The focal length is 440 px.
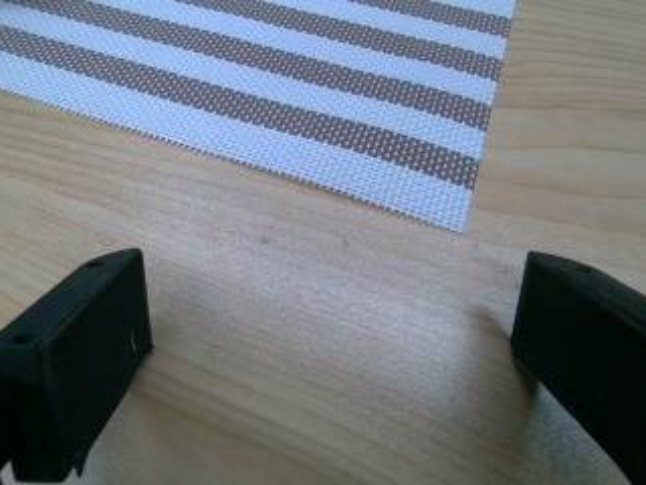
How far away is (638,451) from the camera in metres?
0.064

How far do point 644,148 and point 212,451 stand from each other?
5.72 inches

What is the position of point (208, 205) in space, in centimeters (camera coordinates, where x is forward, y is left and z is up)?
(11.7, 3.1, 1.0)

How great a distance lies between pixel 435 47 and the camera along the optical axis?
15.1cm

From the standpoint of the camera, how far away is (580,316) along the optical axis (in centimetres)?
7.3

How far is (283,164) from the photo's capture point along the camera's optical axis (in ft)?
0.409

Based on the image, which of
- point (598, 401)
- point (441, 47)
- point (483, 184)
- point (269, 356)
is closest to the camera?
point (598, 401)

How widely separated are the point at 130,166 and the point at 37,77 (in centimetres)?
5.2

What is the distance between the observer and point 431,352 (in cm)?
10.3

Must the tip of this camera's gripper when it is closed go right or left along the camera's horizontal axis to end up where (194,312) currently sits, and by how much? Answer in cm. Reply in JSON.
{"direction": "left", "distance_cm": 3.1}

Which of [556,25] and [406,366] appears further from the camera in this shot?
[556,25]

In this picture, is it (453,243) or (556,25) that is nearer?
(453,243)

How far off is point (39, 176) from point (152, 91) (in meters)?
0.043

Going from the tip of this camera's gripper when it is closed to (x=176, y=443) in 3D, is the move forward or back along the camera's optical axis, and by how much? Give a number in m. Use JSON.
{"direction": "back", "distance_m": 0.023}

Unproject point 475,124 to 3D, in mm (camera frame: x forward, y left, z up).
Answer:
(136, -46, 36)

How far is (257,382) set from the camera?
0.097m

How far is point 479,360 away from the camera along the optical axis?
10.3cm

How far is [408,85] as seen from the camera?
0.142 meters

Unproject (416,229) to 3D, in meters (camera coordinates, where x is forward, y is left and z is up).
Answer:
(0.118, -0.024, 0.003)

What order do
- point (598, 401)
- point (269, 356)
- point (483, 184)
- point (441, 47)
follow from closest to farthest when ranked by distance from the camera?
1. point (598, 401)
2. point (269, 356)
3. point (483, 184)
4. point (441, 47)

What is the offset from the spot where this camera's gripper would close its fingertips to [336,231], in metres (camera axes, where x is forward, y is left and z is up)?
(0.003, -0.003, 0.009)

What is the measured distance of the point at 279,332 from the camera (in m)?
0.102

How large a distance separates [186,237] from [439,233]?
0.066 m

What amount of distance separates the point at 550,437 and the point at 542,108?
0.317 ft

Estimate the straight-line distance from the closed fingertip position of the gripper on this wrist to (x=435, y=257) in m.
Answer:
0.028

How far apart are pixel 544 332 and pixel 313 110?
3.48 inches

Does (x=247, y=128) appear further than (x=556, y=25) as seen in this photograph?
No
